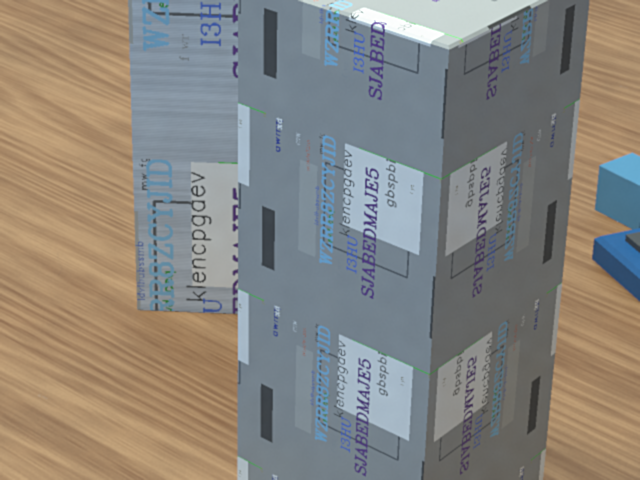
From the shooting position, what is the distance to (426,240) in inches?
20.91

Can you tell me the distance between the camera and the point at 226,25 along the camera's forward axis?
2.320ft

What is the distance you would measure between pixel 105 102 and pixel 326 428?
39.7 cm

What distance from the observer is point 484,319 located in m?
0.57

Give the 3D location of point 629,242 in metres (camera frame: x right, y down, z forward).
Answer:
(0.132, 0.001, 0.799)

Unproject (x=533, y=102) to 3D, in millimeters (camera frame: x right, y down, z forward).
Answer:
(62, -40, 546)

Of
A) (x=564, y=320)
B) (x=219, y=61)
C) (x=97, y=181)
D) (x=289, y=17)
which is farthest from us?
(x=97, y=181)

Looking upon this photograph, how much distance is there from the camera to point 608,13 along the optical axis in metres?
1.07

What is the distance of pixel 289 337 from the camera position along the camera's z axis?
584 millimetres

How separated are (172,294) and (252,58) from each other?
23.2 cm

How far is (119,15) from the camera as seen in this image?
104.8cm

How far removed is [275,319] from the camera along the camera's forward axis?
0.58 m

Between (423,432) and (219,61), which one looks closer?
(423,432)

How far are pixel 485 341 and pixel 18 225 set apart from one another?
0.32 m

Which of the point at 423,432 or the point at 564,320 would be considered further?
the point at 564,320

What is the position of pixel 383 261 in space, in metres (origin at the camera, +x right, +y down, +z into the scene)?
(0.018, 0.006, 0.545)

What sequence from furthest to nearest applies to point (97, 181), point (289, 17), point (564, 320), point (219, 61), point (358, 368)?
point (97, 181) > point (564, 320) > point (219, 61) > point (358, 368) > point (289, 17)

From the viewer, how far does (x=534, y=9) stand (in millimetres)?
529

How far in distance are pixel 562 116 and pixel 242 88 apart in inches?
3.79

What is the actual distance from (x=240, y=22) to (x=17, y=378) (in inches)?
9.13

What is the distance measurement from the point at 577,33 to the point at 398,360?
110 millimetres

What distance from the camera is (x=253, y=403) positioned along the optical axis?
23.88 inches

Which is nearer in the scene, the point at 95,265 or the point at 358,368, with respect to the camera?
the point at 358,368
